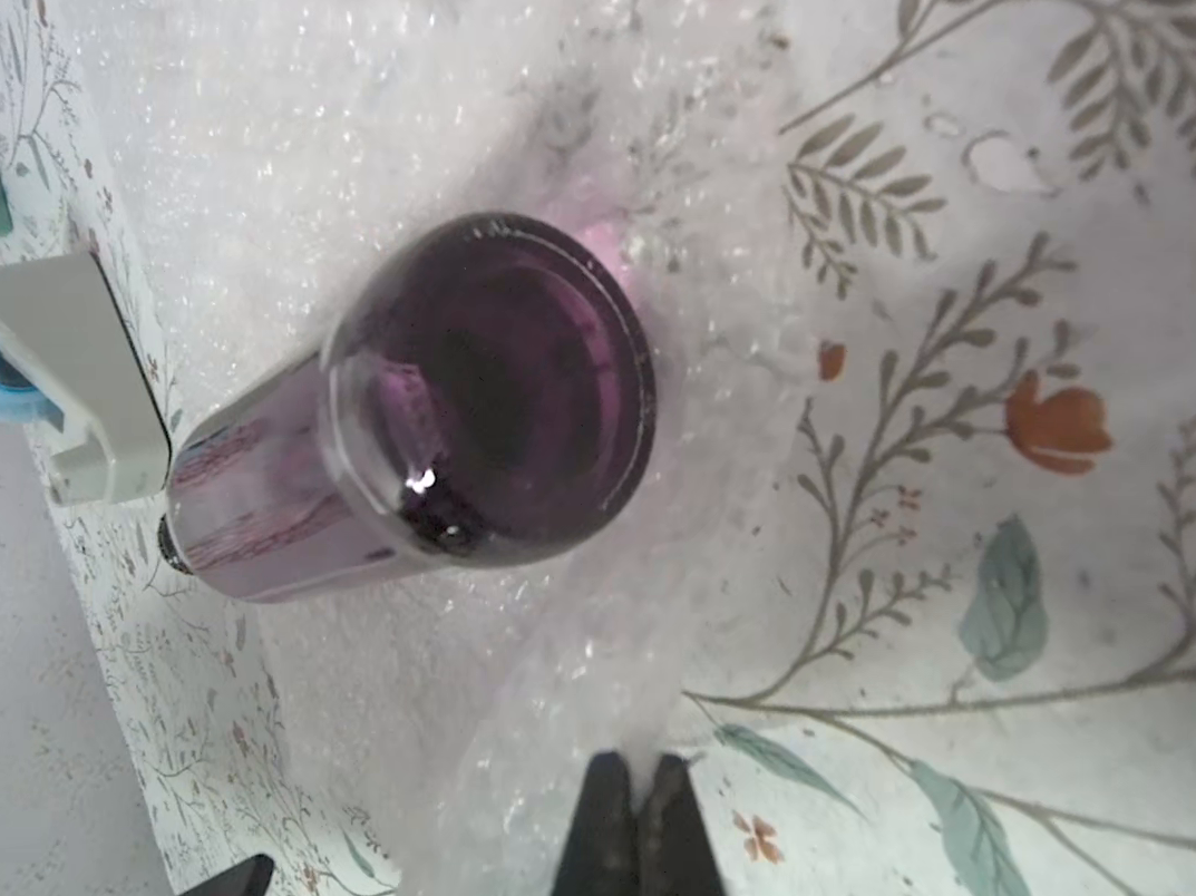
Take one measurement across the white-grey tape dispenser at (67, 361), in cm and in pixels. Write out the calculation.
True size: about 11.9 cm
Endpoints: (26, 261), (125, 501)
Size in the image = sqrt((125 - 26)^2 + (501 - 261)^2) = 260 px
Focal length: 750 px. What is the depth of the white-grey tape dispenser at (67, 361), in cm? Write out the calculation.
Distance from the camera = focal length * true size / size in the image = 750 * 11.9 / 260 = 34.3 cm
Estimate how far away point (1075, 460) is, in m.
0.10
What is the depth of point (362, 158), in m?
0.19
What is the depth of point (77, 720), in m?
0.67
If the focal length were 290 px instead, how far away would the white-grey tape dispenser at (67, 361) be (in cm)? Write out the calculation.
Distance from the camera = focal length * true size / size in the image = 290 * 11.9 / 260 = 13.3 cm
